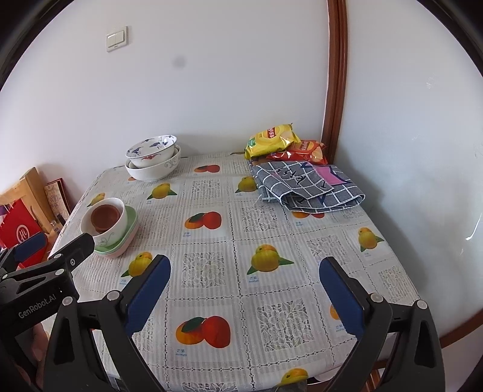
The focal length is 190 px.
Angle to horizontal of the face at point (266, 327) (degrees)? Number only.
0
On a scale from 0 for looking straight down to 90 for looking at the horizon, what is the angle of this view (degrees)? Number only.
52
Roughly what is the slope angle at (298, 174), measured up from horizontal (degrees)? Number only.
25
